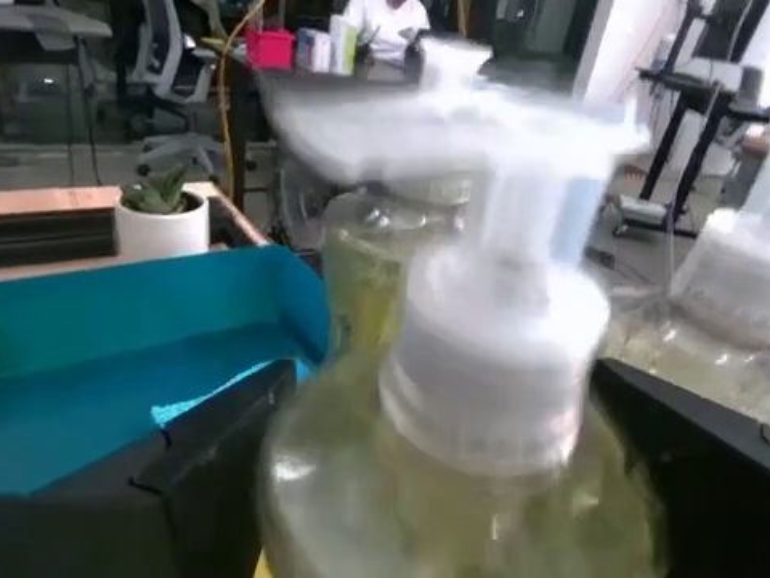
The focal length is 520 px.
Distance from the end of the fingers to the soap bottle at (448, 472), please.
The soap bottle at (448, 472) is 41 mm away.
